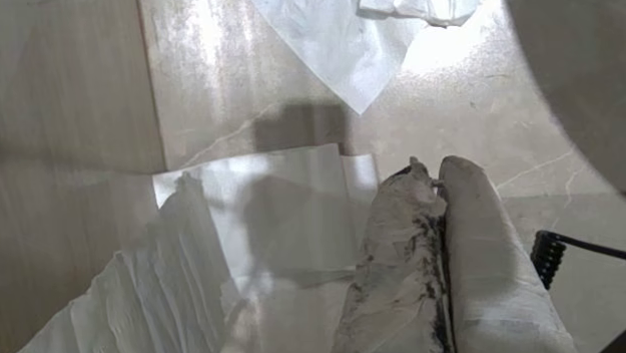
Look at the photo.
**Estimate how far from the lens the spot at pixel x=314, y=162 is. Tell me briefly.**
56.5 centimetres.

**The spot at pixel x=141, y=194 closer than 30 centimetres to the lens?**
Nope.

**depth of the spot at pixel x=273, y=34
Tell me briefly.**
54.9 centimetres, roughly.

**Estimate how far from the lens the spot at pixel x=362, y=158 is. Tell me briefly.**
Somewhere near 55.9 centimetres.

